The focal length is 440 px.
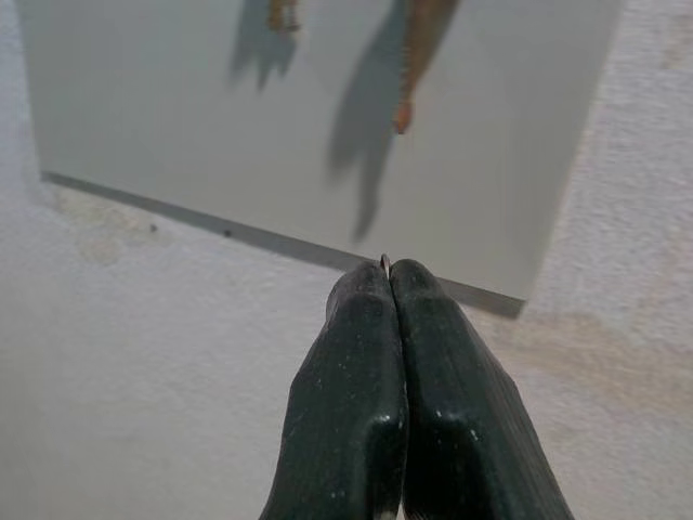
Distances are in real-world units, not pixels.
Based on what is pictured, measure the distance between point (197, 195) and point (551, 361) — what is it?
191mm

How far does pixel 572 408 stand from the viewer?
0.642 feet

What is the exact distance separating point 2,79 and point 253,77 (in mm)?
176

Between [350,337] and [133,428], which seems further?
[133,428]

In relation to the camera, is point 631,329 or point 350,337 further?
point 631,329

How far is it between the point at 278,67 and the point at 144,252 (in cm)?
14.2

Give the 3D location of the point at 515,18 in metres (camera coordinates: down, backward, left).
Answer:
(-0.082, -0.151, -0.059)

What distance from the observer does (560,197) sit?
0.17 m

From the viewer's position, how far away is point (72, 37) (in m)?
0.23

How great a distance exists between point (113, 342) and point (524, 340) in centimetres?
26.8

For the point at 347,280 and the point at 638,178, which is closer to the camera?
the point at 347,280

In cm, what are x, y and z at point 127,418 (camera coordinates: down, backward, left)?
(12.3, -32.8, 16.6)

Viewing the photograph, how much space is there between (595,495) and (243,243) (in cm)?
21.2

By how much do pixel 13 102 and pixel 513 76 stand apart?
0.28 m

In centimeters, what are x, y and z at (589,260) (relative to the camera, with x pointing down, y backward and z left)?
(0.2, -17.1, -9.6)

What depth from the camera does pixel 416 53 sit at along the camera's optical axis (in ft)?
0.54

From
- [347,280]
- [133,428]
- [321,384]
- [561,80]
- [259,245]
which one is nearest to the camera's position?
[321,384]

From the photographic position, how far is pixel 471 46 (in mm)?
158

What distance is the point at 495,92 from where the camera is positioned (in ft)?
0.53

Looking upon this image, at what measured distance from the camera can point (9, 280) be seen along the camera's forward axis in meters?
0.33

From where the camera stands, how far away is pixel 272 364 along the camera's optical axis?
0.833 ft

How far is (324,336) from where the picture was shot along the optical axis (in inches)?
2.82

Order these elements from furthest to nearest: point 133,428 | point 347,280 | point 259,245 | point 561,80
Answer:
point 133,428, point 259,245, point 561,80, point 347,280
